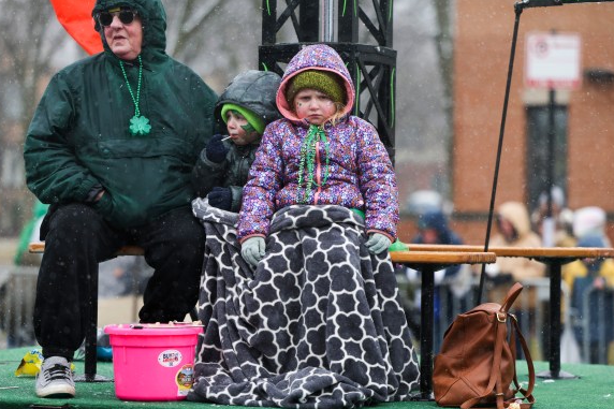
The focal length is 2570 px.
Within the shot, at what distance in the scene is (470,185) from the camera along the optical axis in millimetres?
40221

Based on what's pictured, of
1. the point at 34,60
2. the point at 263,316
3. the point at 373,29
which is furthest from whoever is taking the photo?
the point at 34,60

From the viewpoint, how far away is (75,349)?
11.9 metres

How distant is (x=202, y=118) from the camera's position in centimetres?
1302

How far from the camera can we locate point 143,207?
12.4 m

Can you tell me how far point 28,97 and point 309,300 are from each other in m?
24.1

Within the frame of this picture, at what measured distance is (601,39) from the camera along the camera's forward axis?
39.6 m

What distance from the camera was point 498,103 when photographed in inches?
1609

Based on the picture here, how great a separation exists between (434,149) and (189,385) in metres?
30.4

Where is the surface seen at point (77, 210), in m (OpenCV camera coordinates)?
(-1.08, 0.03, 12.14)

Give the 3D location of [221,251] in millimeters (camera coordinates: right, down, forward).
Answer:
(-400, 221, 12062)

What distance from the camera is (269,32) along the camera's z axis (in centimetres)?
1419

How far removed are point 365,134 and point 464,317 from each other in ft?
3.74

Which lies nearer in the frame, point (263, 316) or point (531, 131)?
point (263, 316)

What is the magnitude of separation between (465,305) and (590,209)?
5591 mm

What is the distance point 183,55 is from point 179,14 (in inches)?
26.2

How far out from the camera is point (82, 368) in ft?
50.0

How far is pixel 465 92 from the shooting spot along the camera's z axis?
4044cm

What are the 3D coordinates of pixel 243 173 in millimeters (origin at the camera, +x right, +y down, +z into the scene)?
(-312, -152, 12562)

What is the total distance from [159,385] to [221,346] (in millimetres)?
596

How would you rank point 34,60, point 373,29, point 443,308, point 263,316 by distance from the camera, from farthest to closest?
point 34,60 → point 443,308 → point 373,29 → point 263,316

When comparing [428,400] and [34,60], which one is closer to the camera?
[428,400]
